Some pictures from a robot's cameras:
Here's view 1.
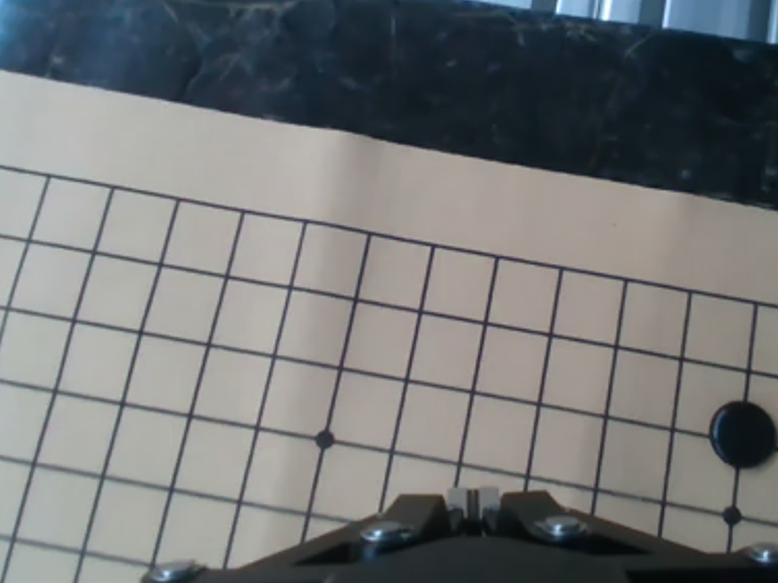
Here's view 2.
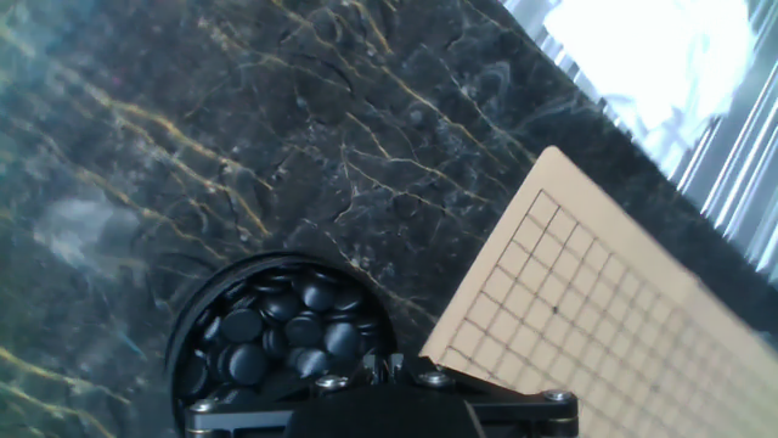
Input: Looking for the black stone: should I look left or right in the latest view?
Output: left
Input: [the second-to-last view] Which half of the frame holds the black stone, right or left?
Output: right
